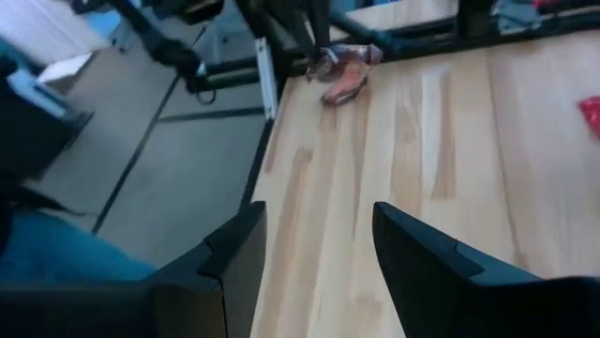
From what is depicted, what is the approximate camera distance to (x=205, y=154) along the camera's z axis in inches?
78.48

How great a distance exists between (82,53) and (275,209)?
4.615 metres

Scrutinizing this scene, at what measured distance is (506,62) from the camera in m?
0.478

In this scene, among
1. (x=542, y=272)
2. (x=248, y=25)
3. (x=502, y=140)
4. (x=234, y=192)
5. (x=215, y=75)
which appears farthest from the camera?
(x=234, y=192)

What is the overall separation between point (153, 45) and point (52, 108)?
10.552ft

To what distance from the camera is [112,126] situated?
8.898ft

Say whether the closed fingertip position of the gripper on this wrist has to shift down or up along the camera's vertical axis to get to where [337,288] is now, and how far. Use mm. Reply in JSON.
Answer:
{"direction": "down", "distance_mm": 140}

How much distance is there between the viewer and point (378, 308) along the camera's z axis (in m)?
0.369

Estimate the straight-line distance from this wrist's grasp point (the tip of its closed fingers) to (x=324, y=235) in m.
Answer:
0.347

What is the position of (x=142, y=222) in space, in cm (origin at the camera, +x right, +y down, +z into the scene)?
(-97.6, 34.1, 189.3)

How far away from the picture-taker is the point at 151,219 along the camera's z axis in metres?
1.877

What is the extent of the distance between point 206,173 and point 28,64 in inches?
152.46

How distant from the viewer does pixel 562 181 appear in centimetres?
36.3

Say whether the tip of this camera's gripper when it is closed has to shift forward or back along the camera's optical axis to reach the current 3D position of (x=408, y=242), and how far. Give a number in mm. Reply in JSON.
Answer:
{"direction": "back", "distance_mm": 27}

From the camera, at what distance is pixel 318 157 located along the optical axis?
0.524m

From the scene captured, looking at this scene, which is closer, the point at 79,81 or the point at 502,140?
the point at 502,140

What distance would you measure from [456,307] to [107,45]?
4.718 m

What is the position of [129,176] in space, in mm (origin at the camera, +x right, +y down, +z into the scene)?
(-1227, 64, 2208)

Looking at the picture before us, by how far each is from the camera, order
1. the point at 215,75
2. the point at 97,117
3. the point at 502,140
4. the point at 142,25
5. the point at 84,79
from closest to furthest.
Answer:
1. the point at 502,140
2. the point at 142,25
3. the point at 215,75
4. the point at 97,117
5. the point at 84,79

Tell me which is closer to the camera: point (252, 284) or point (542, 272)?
point (252, 284)

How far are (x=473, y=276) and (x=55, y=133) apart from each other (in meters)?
3.587

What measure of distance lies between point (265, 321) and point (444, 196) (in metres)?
0.294

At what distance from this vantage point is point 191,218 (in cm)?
174.9

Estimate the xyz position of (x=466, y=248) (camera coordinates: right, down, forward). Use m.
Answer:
(0.040, 0.020, 0.073)

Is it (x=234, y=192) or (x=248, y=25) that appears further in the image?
(x=234, y=192)

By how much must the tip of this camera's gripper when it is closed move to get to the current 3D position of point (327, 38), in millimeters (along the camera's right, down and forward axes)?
(12, -120, 132)

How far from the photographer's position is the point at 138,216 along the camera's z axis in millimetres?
1937
